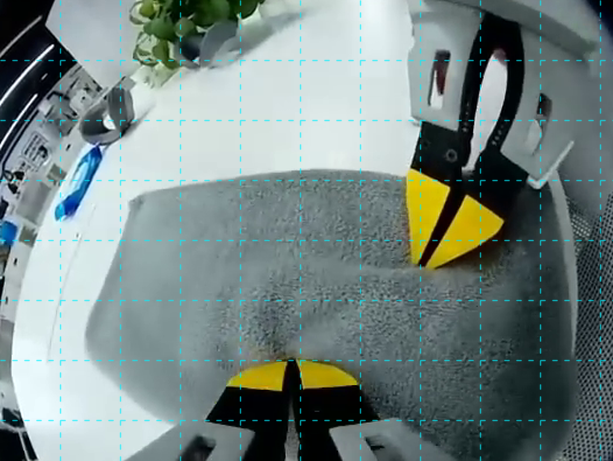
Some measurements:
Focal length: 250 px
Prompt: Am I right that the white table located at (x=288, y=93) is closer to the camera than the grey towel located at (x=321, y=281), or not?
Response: no

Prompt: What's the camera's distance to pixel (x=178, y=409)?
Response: 11.0 cm

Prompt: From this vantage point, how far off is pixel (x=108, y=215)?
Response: 25.4 cm

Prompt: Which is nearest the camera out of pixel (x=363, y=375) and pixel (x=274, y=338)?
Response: pixel (x=363, y=375)

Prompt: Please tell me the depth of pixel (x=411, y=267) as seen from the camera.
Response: 11.7 cm

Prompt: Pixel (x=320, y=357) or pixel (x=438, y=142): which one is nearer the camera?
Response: pixel (x=438, y=142)

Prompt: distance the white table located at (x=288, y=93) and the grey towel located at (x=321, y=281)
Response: 21.0 cm

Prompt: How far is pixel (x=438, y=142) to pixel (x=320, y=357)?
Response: 10.9 cm

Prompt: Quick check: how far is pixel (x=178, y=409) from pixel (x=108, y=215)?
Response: 27.1 cm

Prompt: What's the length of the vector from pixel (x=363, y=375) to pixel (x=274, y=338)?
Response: 4.9 cm

